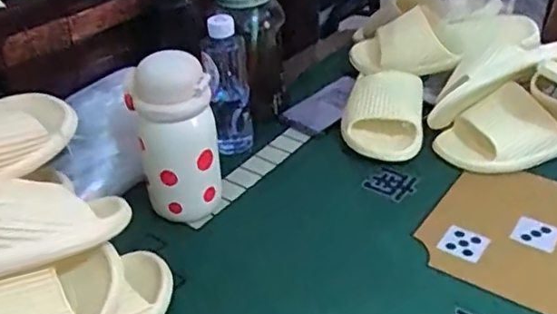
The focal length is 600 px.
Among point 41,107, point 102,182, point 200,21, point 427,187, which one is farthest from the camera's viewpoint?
point 200,21

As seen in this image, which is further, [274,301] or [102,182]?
[102,182]

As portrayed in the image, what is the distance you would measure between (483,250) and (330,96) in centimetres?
38.3

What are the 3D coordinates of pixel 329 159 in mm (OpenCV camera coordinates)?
(69, 3, 809)

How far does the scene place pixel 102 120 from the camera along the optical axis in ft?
2.286

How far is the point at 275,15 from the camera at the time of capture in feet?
2.797

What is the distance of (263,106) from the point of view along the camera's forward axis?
0.854m

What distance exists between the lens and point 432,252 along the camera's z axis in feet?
2.113

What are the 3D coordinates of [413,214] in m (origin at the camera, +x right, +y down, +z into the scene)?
(0.157, 0.067, 0.705)

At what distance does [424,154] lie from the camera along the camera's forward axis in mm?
795

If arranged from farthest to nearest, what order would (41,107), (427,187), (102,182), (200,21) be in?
(200,21), (427,187), (102,182), (41,107)

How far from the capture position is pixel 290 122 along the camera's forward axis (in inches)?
34.52

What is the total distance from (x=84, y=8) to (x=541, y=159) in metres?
0.591

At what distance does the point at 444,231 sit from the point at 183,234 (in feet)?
0.964

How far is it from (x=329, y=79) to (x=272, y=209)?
317mm

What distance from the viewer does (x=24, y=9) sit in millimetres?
655

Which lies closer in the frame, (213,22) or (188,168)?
(188,168)

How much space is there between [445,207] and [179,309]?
1.084 feet

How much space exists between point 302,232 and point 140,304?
0.722 feet

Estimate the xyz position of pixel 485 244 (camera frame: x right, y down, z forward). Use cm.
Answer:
(22.3, 9.4, 65.1)

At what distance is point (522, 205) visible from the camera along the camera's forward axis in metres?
0.701

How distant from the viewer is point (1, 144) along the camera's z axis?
21.52 inches

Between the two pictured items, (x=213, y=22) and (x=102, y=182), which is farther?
(x=213, y=22)
